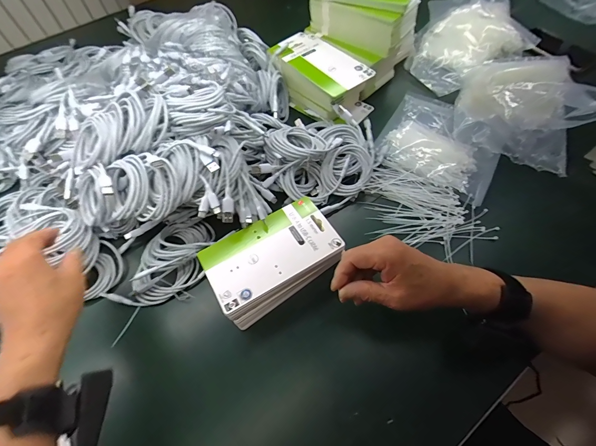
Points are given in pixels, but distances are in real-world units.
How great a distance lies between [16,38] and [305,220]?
1539 millimetres

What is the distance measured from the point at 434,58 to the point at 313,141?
390 mm

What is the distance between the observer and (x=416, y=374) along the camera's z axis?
422mm

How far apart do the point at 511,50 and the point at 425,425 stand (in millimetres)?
734

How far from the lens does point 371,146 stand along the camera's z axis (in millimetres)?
499

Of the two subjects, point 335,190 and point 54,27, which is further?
point 54,27

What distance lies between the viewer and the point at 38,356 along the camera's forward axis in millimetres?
275

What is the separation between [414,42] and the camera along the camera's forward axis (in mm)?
722

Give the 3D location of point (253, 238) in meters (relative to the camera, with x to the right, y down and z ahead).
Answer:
(-0.063, 0.022, 0.434)

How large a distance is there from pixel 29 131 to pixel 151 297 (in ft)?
1.081

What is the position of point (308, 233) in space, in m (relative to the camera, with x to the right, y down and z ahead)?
(0.015, 0.014, 0.431)

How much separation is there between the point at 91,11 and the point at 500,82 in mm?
1575

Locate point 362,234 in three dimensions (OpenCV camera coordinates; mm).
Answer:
(102, 19, 487)

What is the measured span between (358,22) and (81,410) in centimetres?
69.0

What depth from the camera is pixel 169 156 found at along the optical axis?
42.1cm

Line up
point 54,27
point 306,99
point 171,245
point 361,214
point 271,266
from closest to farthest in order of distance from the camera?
point 271,266
point 171,245
point 361,214
point 306,99
point 54,27

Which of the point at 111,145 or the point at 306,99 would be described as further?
the point at 306,99

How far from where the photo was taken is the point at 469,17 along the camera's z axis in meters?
0.656

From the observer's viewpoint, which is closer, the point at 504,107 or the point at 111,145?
the point at 111,145

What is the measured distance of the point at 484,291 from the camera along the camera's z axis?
323 millimetres

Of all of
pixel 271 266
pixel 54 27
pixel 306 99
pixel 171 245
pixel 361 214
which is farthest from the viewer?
pixel 54 27

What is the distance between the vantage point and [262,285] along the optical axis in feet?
1.302

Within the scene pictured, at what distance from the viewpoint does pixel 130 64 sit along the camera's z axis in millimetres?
513
